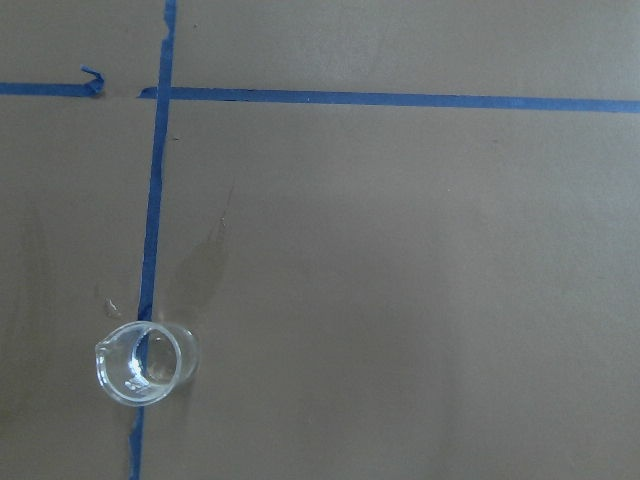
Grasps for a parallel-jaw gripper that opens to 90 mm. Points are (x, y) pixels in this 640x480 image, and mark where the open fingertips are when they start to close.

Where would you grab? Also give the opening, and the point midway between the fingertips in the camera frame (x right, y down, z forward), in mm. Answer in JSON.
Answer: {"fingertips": [[138, 305], [168, 412]], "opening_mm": 73, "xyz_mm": [-111, 79, 305]}

